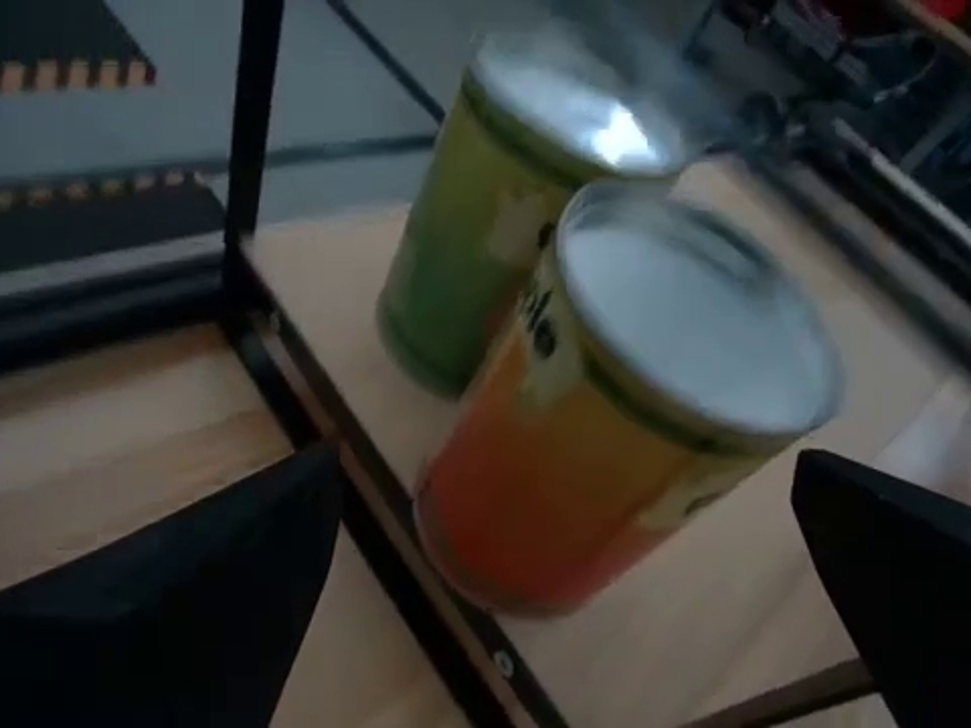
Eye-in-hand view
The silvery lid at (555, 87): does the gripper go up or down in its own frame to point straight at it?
Up
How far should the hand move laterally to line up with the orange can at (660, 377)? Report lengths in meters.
0.015 m to the right
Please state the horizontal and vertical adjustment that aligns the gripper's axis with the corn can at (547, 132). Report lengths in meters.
0.004 m to the left, 0.055 m up
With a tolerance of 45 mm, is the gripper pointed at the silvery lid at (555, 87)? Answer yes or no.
No
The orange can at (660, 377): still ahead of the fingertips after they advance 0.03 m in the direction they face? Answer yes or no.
No
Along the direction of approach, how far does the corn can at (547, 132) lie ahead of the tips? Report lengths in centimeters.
Roughly 7.2 cm
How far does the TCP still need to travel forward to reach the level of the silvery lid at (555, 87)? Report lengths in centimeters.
Roughly 9.8 cm
